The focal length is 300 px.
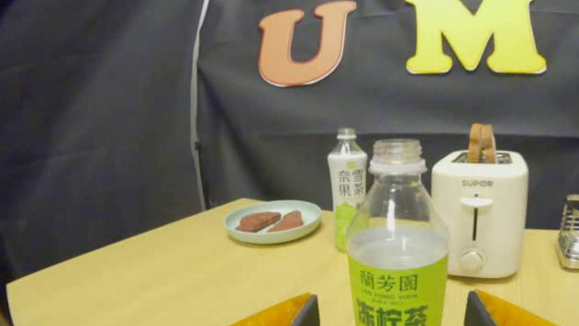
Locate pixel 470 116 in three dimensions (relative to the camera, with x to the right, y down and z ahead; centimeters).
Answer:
(37.9, -12.5, 54.4)

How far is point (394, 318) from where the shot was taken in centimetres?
14.5

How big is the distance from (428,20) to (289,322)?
0.733 metres

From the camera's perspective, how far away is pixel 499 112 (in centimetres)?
50.3

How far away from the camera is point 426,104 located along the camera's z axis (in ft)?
1.970

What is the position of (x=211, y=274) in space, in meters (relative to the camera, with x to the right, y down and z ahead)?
(-0.138, 0.191, 0.429)

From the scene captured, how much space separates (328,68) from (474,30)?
38.1cm

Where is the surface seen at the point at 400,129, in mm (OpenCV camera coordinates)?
(249, -92, 639)

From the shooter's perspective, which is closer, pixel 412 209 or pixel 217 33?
pixel 412 209

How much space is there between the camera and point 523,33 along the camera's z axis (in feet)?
1.447

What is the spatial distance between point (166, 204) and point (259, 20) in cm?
75.8

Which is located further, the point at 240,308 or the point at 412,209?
the point at 240,308

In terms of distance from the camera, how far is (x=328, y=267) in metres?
0.415

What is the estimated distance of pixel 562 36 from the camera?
378 millimetres

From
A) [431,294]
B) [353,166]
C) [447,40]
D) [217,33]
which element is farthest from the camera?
[217,33]

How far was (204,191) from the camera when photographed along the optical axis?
1.085m

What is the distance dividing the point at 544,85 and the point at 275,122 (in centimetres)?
69.7

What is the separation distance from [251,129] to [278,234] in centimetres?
47.6

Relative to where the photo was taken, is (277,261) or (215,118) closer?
(277,261)

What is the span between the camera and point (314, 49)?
763mm

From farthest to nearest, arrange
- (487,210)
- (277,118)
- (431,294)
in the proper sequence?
(277,118) > (487,210) > (431,294)

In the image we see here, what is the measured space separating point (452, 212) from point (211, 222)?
0.550 metres

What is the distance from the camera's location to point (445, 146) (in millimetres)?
579
